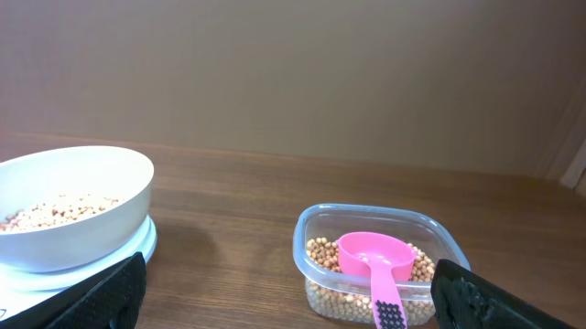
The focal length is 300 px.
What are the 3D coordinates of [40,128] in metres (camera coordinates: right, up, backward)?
(-0.547, 0.079, -0.644)

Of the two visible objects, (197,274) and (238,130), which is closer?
(197,274)

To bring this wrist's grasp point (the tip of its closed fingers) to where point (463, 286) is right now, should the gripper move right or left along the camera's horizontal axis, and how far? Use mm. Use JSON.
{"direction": "right", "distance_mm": 46}

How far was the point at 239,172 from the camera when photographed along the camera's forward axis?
0.553 metres

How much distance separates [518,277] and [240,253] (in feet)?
1.118

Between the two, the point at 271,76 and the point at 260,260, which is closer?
the point at 260,260

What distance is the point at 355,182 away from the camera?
0.549m

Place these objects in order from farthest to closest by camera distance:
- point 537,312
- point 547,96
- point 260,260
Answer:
point 547,96 → point 260,260 → point 537,312

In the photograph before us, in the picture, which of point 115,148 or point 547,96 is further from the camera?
point 547,96

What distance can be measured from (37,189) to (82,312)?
1.175 ft

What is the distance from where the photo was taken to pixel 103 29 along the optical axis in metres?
0.550

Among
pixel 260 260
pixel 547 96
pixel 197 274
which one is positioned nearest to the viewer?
pixel 197 274

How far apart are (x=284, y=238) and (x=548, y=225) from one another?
426 millimetres

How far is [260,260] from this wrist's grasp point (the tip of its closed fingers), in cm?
27.4

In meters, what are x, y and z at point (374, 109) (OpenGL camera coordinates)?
(0.169, 0.109, -0.590)

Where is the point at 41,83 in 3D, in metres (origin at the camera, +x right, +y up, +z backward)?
(-0.509, 0.165, -0.602)

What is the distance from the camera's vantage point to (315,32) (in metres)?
0.535

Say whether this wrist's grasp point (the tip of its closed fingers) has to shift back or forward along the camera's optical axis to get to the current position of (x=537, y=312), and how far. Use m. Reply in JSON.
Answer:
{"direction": "back", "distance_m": 0.032}

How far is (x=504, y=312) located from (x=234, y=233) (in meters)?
0.357

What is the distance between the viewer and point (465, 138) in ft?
1.987

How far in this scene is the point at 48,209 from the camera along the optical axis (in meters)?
0.314

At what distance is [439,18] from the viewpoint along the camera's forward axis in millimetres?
515

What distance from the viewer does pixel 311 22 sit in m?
0.528

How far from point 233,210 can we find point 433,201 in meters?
0.338

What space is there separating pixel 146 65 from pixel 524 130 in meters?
0.761

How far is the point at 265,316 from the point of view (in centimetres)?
28.8

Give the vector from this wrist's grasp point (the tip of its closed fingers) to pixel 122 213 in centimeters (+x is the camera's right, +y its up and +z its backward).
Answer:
(-15.3, -1.0, -17.4)
